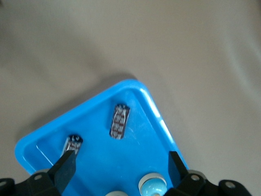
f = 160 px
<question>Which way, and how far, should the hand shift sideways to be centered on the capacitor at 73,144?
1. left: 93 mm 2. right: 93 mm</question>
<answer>1. left: 93 mm</answer>
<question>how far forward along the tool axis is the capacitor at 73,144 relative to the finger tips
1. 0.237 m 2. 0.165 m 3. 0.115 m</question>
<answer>3. 0.115 m</answer>
